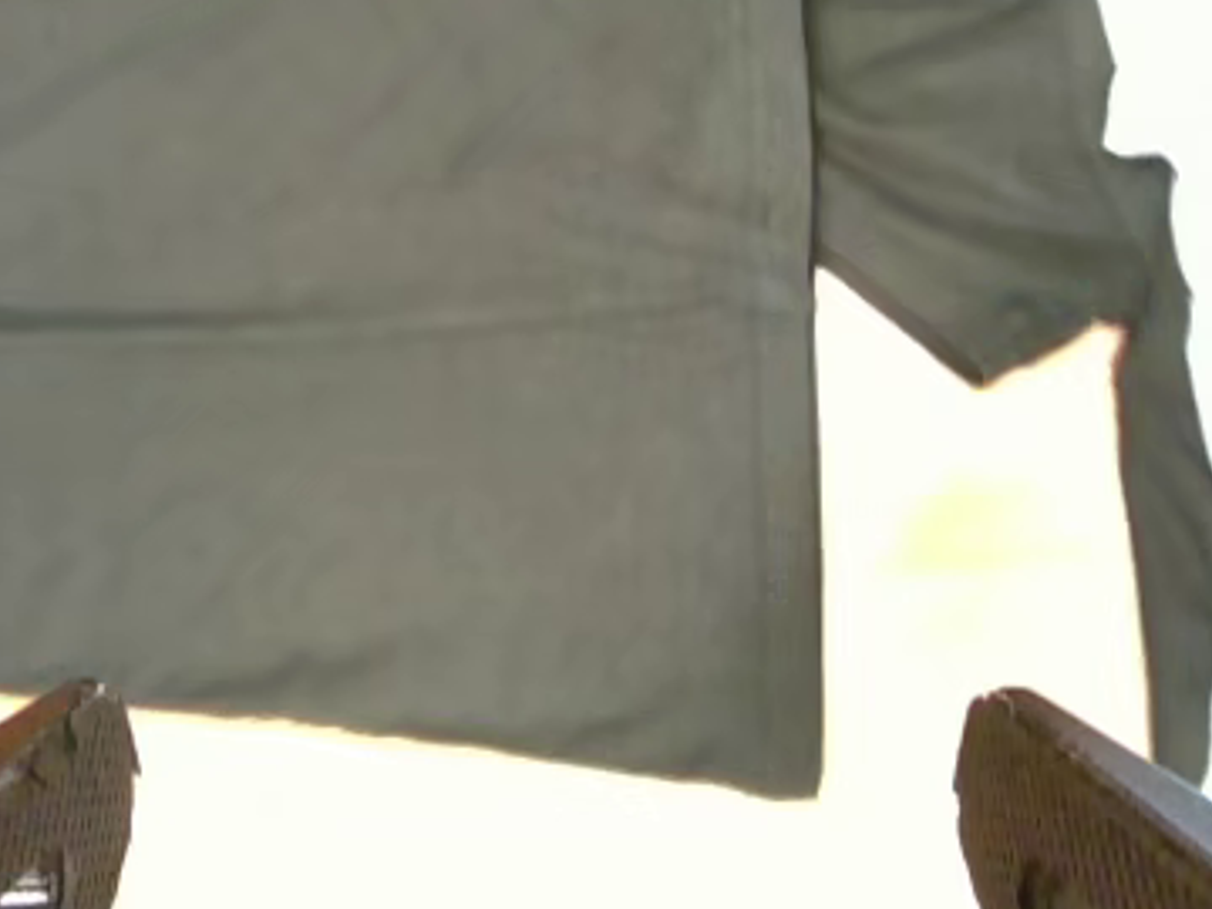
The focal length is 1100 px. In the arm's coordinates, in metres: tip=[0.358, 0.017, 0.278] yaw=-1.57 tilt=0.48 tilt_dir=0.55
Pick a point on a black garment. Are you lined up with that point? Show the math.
Black garment: pixel (153, 314)
Going straight down, the gripper lands at: (766, 422)
Error right in the image ≈ -0.246 m
Error up in the image ≈ 0.035 m
Image right, in the arm's axes = (cos(yaw), sin(yaw)) = (cos(-1.57), sin(-1.57)) = (0.001, -1.000)
Image up, in the arm's axes = (-sin(yaw), cos(yaw)) = (1.000, 0.001)
Move = error right · image right + error up · image up = -0.246 · (0.001, -1.000) + 0.035 · (1.000, 0.001) = (0.035, 0.246) m
Goal = tip + move = (0.358, 0.017) + (0.035, 0.246) = (0.393, 0.263) m
Distance to move = √(0.035² + 0.246²) = 0.248 m
Lined up (within 0.02 m)? 0.248 ≥ 0.02, so no
